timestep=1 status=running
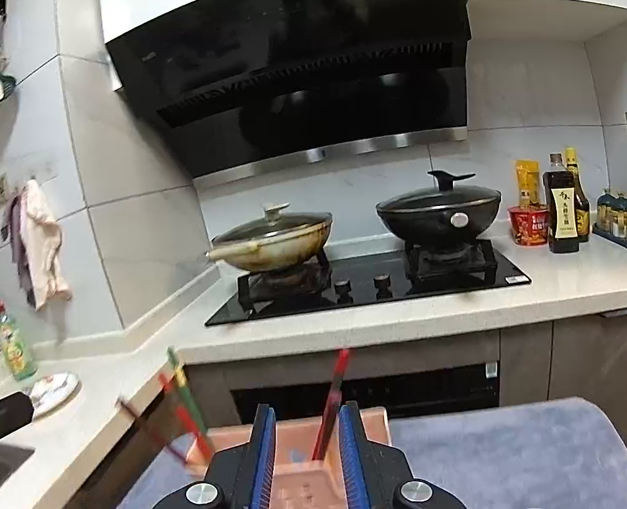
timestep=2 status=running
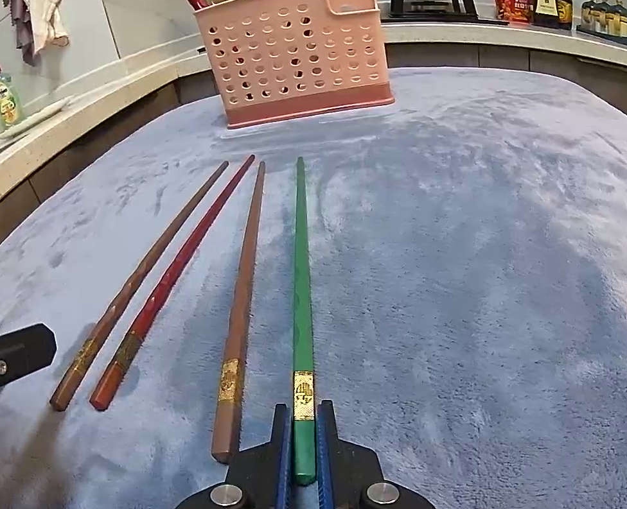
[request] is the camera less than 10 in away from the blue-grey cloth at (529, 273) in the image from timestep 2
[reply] Yes.
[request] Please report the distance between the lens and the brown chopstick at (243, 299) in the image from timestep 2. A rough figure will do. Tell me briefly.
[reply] Around 7 in.
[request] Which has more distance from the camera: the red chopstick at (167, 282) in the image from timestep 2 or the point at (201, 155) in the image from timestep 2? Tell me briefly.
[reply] Looks like the point at (201, 155) in the image from timestep 2.
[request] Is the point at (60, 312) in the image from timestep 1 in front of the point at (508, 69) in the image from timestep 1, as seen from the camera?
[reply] Yes.
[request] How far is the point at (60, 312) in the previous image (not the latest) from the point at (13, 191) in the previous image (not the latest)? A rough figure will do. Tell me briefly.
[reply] Around 14 in, point to point.
